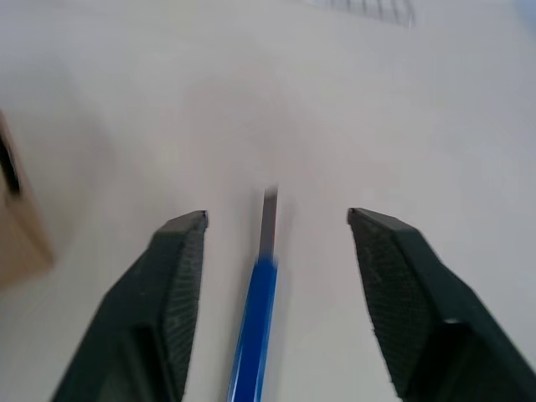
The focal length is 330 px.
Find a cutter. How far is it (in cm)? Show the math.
Location: (256, 314)
Endpoints: (247, 294), (274, 298)
Apparent size = √((274 − 247)² + (298 − 294)²) = 27 px
Real size ≈ 1.3 cm
Distance from the camera = focal length × real size ÷ apparent size = 330 × 1.3 ÷ 27 = 15.9 cm
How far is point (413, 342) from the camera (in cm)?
6.4
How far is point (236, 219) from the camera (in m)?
0.191
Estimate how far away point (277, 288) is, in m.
0.173
